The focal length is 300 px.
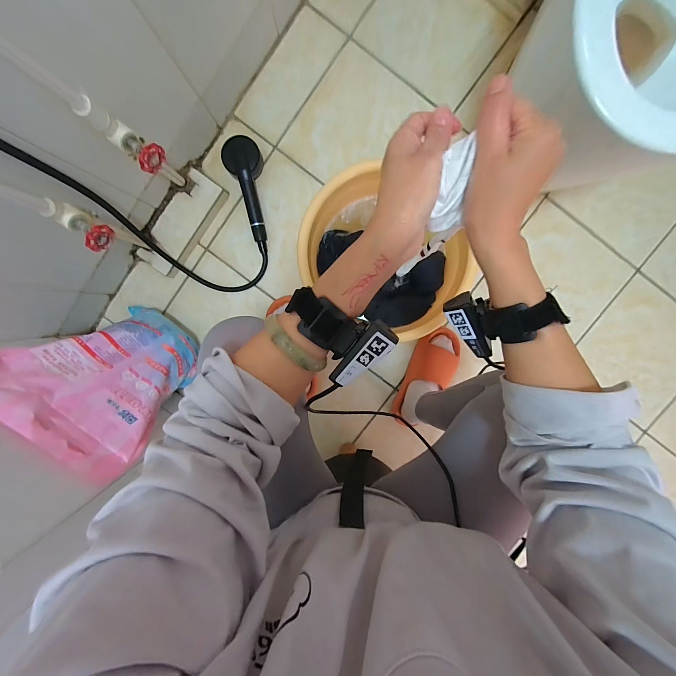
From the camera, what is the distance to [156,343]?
64.8 cm

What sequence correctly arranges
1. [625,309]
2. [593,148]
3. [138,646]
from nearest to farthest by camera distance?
[138,646], [593,148], [625,309]

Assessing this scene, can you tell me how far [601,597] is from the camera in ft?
0.62

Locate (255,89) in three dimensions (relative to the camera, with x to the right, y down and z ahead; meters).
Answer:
(-0.200, -0.602, 0.732)

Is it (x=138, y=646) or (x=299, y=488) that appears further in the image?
(x=299, y=488)

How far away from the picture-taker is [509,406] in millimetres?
308

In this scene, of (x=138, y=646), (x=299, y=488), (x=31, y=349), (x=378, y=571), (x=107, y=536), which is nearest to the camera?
(x=138, y=646)

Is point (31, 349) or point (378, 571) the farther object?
point (31, 349)

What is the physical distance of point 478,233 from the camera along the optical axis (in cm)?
26.0

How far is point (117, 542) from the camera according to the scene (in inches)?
6.67

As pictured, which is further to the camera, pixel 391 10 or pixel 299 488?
pixel 391 10

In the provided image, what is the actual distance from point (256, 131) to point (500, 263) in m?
0.74

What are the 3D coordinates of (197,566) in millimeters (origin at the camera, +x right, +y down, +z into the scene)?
(-78, 126, 167)

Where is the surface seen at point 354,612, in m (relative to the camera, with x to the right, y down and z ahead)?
(0.011, 0.180, 0.198)

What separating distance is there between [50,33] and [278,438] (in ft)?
1.84

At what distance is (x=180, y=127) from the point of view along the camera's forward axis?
2.096 ft

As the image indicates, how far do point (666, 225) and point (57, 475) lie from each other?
1409 mm

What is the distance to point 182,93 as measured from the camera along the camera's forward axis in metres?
0.59

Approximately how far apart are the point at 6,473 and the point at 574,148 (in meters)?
1.21

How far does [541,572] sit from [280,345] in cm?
28.1

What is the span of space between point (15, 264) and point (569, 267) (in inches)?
55.48

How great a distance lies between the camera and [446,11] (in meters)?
0.73

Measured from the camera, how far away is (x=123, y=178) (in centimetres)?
59.8
